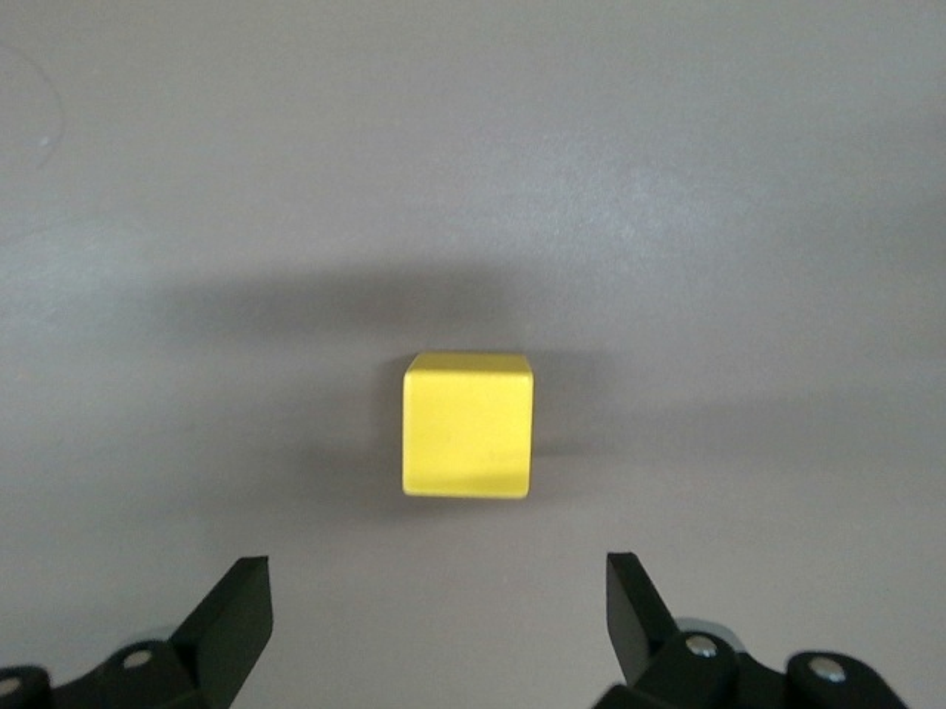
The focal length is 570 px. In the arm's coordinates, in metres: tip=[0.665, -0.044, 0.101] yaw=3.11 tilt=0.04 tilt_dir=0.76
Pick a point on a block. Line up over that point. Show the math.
Block: pixel (464, 427)
Spot straight below the gripper: (451, 485)
Gap right in the picture ≈ 0.005 m
Gap up in the picture ≈ 0.023 m
Picture right, in the arm's axes = (cos(yaw), sin(yaw)) = (cos(3.11), sin(3.11)) = (-1.000, 0.032)
Picture up, in the arm's axes = (-sin(yaw), cos(yaw)) = (-0.032, -1.000)
Move = gap right × picture right + gap up × picture up = 0.005 × (-1.000, 0.032) + 0.023 × (-0.032, -1.000) = (-0.006, -0.023) m
Goal = tip + move = (0.665, -0.044) + (-0.006, -0.023) = (0.659, -0.067) m
Distance to move = √((-0.006)² + (-0.023)²) = 0.024 m
Lined up before moving (within 0.02 m)? 0.024 ≥ 0.02, so no
